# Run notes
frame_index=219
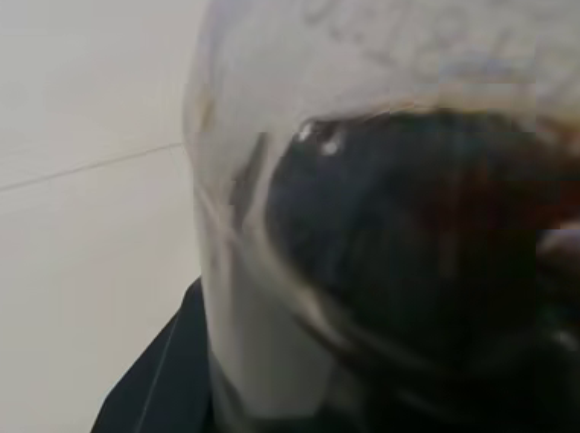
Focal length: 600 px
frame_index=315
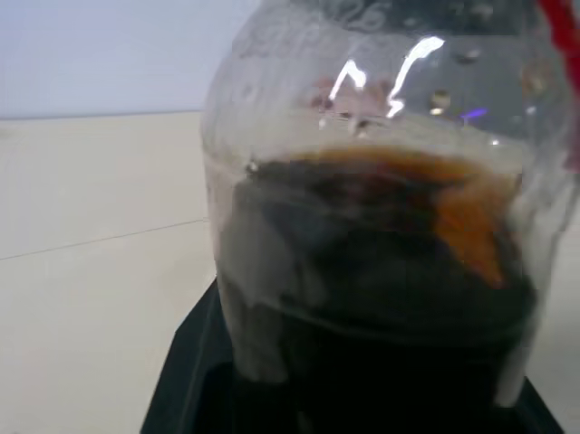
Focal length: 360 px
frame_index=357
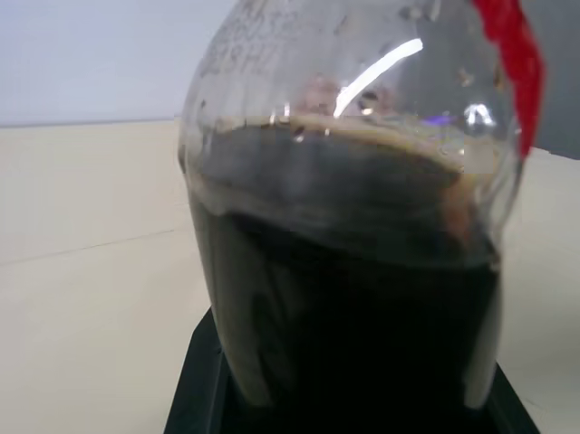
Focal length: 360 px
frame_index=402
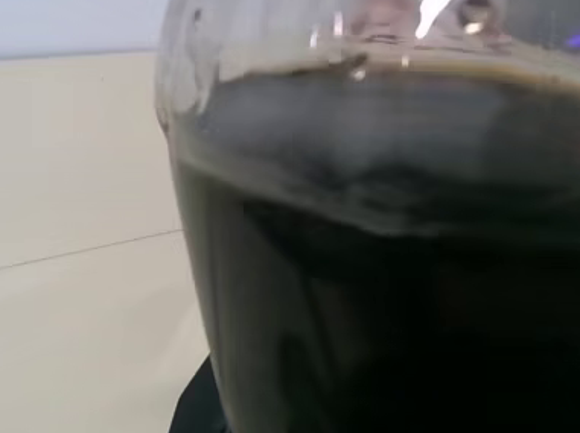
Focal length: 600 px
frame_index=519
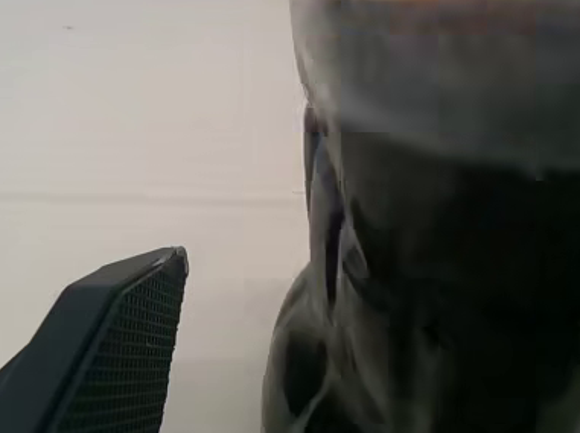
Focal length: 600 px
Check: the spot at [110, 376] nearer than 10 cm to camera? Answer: Yep
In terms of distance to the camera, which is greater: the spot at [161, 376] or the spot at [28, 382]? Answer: The spot at [161, 376]
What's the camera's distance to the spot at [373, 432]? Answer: 7.1 cm
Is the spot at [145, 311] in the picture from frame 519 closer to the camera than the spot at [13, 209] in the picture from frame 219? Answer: Yep
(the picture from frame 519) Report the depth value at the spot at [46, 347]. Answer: 6.9 cm
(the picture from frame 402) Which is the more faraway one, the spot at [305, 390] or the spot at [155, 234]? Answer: The spot at [155, 234]
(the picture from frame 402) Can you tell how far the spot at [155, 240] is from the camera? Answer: 29.4 cm
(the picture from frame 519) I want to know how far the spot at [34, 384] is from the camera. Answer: 6.4 cm
